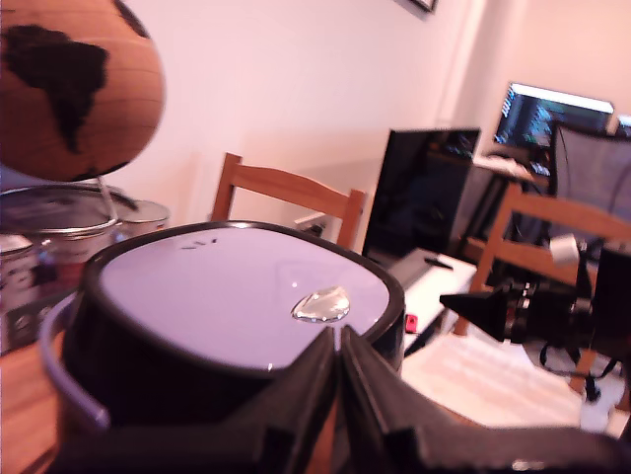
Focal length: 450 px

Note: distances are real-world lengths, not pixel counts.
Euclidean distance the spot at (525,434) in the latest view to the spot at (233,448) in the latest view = 1.4 inches
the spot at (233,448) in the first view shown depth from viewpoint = 2.2 inches
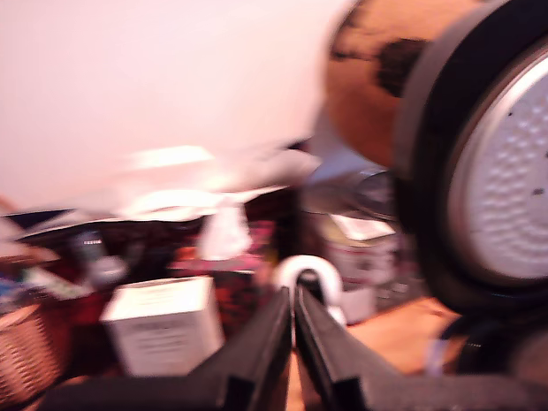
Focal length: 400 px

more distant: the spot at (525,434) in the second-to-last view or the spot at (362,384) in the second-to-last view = the spot at (362,384) in the second-to-last view
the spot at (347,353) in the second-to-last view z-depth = 4.4 inches
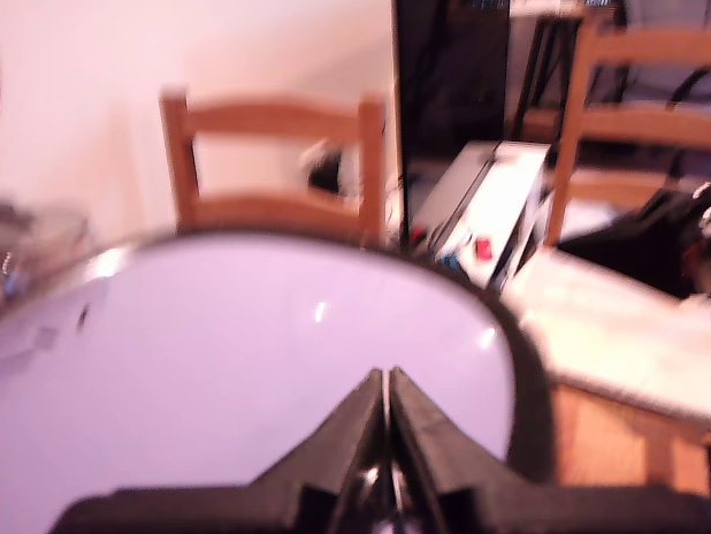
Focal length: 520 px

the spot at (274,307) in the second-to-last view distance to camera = 4.4 inches
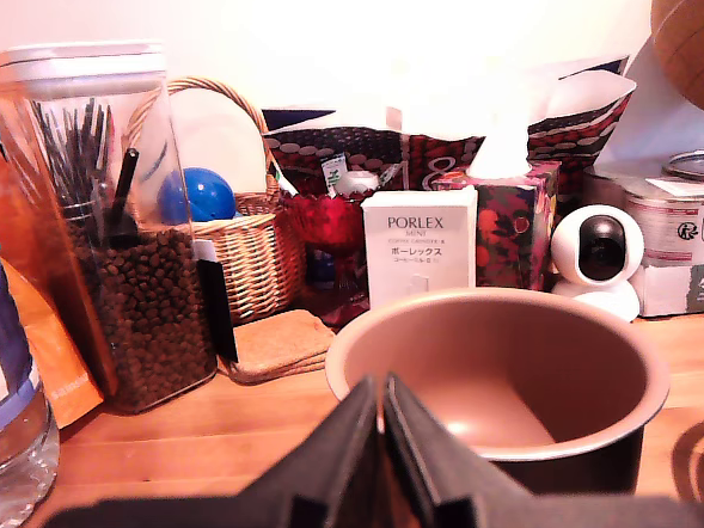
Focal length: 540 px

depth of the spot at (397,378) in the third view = 4.8 inches
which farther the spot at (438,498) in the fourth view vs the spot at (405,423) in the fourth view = the spot at (405,423) in the fourth view
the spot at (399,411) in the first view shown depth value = 3.3 inches
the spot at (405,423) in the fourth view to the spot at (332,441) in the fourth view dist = 0.6 inches
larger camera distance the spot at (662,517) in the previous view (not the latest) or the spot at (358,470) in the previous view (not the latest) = the spot at (358,470) in the previous view (not the latest)
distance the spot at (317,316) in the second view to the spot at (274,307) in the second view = 0.5 inches
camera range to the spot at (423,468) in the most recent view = 3.4 inches
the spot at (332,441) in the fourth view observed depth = 3.8 inches
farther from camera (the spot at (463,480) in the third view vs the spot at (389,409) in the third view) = the spot at (389,409) in the third view
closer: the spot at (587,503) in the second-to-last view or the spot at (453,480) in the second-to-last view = the spot at (587,503) in the second-to-last view
